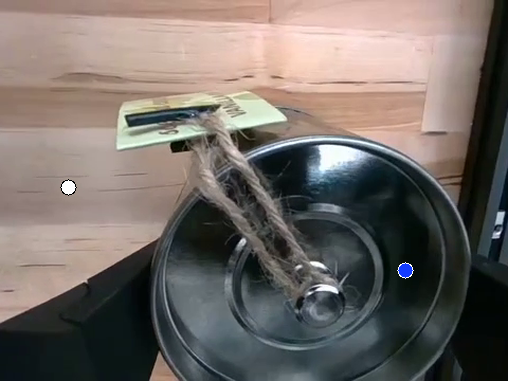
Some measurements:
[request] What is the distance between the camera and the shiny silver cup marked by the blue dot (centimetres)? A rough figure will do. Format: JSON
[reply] {"result_cm": 9}
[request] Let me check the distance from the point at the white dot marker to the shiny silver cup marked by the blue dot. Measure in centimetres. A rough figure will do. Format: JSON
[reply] {"result_cm": 15}
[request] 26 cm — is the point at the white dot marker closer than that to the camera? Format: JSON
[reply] {"result": true}
